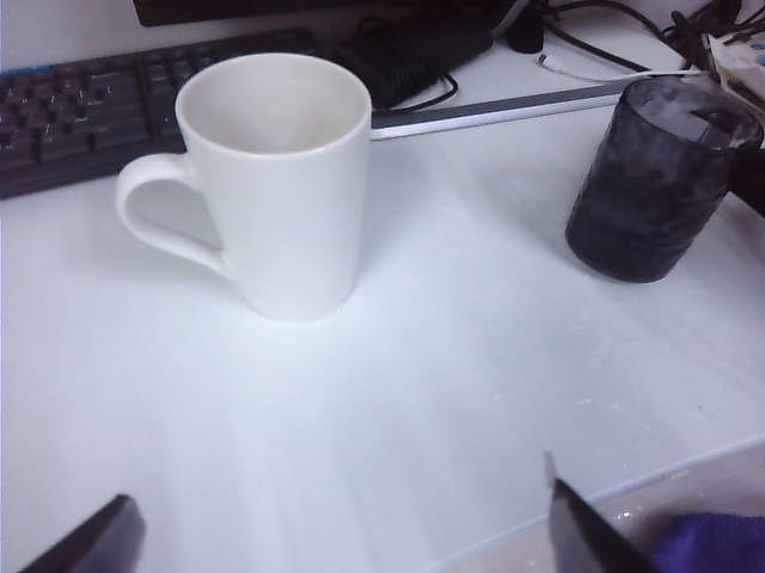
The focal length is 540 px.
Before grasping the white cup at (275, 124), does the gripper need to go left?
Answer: yes
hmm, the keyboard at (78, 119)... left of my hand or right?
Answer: left
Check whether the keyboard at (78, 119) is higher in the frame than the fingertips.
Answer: yes
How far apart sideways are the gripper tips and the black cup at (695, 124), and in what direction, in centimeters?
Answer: 17.6 centimeters to the right
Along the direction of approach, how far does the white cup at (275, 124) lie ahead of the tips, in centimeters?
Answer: 23.1 centimeters
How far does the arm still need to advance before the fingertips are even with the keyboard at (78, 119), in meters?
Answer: 0.329 meters
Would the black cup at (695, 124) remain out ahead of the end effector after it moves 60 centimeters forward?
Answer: no
